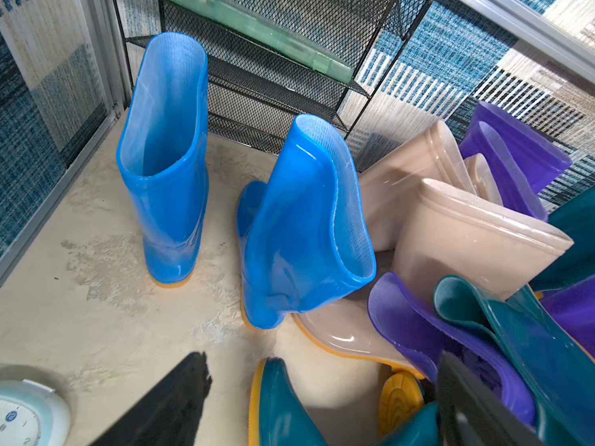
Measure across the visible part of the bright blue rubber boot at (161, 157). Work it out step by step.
True size ≈ 27.1 cm
Edge pixels: (161, 33), (163, 284)
Size in pixels = sqrt((163 - 161)^2 + (284 - 33)^2) = 251 px
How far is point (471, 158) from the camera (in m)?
0.378
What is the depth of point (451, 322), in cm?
24.8
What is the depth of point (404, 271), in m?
0.330
